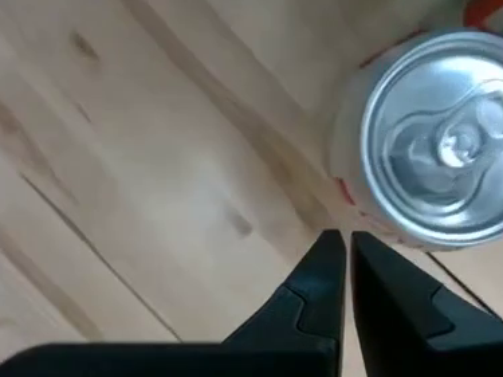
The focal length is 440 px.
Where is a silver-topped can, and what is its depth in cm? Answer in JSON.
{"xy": [445, 148], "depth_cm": 11.0}
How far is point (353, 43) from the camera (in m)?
0.226
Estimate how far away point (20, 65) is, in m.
0.264
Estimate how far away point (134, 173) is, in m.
0.274
